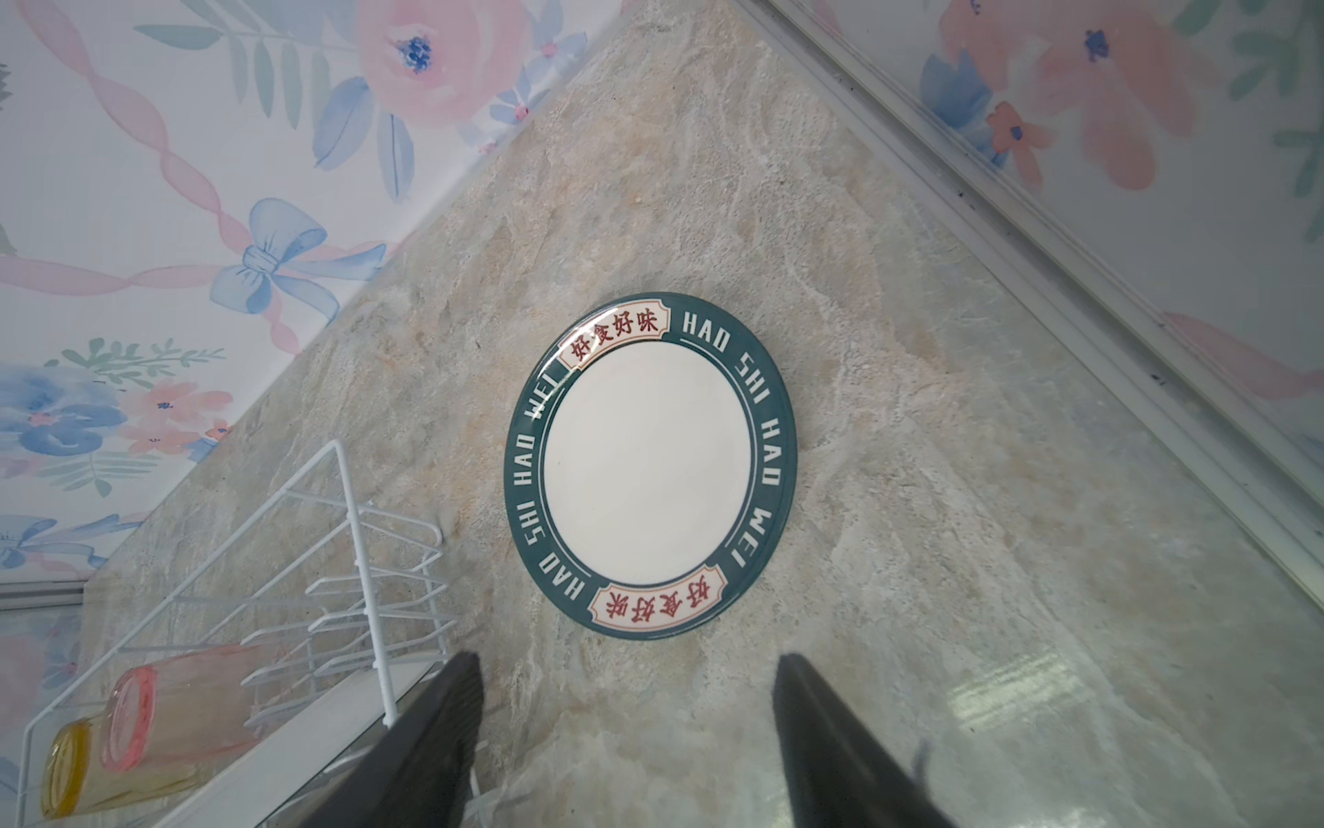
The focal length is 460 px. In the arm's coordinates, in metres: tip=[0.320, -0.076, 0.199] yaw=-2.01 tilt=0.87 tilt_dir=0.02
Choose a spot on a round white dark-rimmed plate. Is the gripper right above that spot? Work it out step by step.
Round white dark-rimmed plate: at (650, 444)
Spot straight below the gripper: (779, 602)
Error right in the picture ≈ -0.069 m
Error up in the picture ≈ 0.087 m
Picture right, in the arm's axes = (cos(yaw), sin(yaw)) = (cos(-2.01), sin(-2.01)) = (-0.425, -0.905)
Picture up, in the arm's axes = (-sin(yaw), cos(yaw)) = (0.905, -0.425)
Move = error right × picture right + error up × picture up = -0.069 × (-0.425, -0.905) + 0.087 × (0.905, -0.425) = (0.108, 0.025) m
Goal = tip + move = (0.320, -0.076) + (0.108, 0.025) = (0.428, -0.051) m
Distance to move = √(0.108² + 0.025²) = 0.111 m
Lined up (within 0.02 m)? 0.111 ≥ 0.02, so no
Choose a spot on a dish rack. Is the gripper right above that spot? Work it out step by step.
Dish rack: at (342, 605)
Spot straight below the gripper: (779, 602)
Error right in the picture ≈ -0.384 m
Error up in the picture ≈ -0.016 m
Picture right, in the arm's axes = (cos(yaw), sin(yaw)) = (cos(-2.01), sin(-2.01)) = (-0.425, -0.905)
Picture up, in the arm's axes = (-sin(yaw), cos(yaw)) = (0.905, -0.425)
Move = error right × picture right + error up × picture up = -0.384 × (-0.425, -0.905) + (-0.016) × (0.905, -0.425) = (0.149, 0.354) m
Goal = tip + move = (0.320, -0.076) + (0.149, 0.354) = (0.469, 0.278) m
Distance to move = √(0.149² + 0.354²) = 0.384 m
Lined up (within 0.02 m)? 0.384 ≥ 0.02, so no
